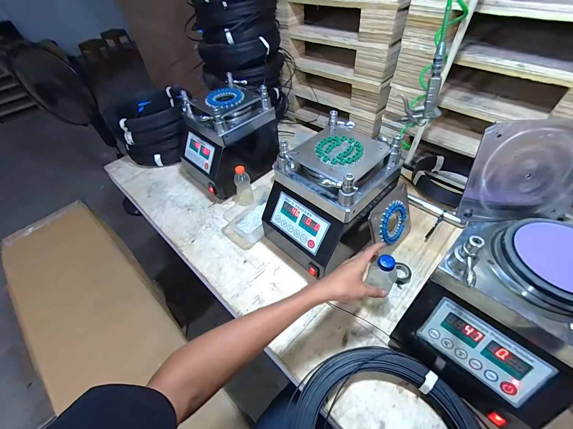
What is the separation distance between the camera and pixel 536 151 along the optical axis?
0.397 metres

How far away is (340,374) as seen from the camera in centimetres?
48.8

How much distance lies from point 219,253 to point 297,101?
93.7 centimetres

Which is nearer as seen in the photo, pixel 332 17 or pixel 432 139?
pixel 432 139

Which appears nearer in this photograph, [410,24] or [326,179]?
[326,179]

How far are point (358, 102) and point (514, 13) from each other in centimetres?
51.1

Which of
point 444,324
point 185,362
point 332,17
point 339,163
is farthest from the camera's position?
point 332,17

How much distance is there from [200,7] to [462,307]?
47.12 inches

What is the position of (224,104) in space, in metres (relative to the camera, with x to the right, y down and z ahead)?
(-0.189, -0.332, 0.781)

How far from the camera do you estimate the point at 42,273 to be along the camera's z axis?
906 millimetres

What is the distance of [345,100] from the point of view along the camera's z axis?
1.156 meters

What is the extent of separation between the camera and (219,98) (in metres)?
0.813

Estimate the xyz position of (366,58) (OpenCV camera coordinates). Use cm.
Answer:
(29.0, -56.4, 93.4)

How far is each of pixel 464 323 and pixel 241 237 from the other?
0.566 metres

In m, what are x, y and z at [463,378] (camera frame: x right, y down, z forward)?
(0.304, 0.282, 0.444)

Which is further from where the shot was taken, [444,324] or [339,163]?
[339,163]

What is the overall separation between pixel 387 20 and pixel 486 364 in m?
0.943

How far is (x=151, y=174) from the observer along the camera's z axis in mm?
1030

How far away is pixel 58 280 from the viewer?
931 mm

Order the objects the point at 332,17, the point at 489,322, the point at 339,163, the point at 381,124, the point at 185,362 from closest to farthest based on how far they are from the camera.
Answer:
the point at 185,362 < the point at 489,322 < the point at 339,163 < the point at 381,124 < the point at 332,17

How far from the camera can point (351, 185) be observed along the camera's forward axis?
488 mm

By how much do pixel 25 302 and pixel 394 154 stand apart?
1.314 meters

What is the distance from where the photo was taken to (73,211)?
1.071 meters
